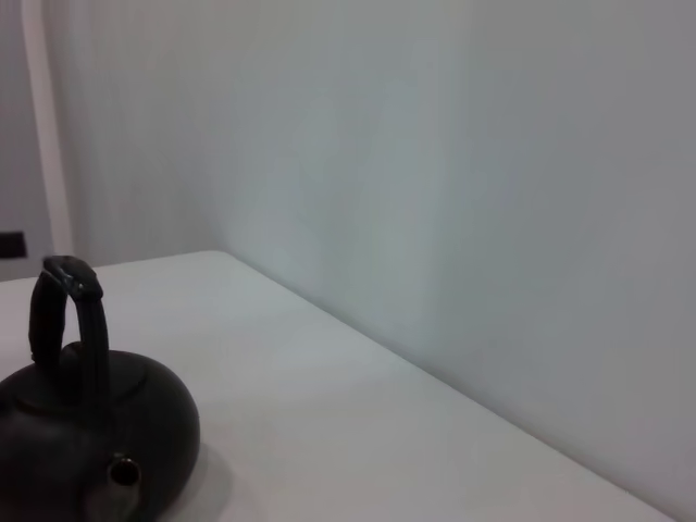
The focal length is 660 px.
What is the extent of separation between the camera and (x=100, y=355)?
13.79 inches

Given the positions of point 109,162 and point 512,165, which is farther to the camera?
point 109,162

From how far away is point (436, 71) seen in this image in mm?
505

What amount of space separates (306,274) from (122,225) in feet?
1.989

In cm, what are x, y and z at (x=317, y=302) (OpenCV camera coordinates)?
(-4.2, 4.5, 73.5)

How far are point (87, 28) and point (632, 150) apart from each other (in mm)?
981

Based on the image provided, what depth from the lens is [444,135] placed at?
0.514m

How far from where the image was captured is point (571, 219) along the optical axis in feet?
1.451

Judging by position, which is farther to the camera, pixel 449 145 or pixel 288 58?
pixel 288 58

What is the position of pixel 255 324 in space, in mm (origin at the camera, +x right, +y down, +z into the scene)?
(-103, 64, 676)

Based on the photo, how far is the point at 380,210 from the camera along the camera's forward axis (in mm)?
602

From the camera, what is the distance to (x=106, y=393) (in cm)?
35.7

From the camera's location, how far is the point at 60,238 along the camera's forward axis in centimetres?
145.2

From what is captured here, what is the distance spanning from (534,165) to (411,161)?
12.5 cm

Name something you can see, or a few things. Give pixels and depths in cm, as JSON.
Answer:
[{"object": "teapot", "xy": [92, 436], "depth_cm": 35.2}]

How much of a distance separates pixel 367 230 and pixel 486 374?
0.580ft

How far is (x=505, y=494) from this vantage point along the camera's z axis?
1.438 feet

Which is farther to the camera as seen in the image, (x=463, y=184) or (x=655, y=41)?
(x=463, y=184)
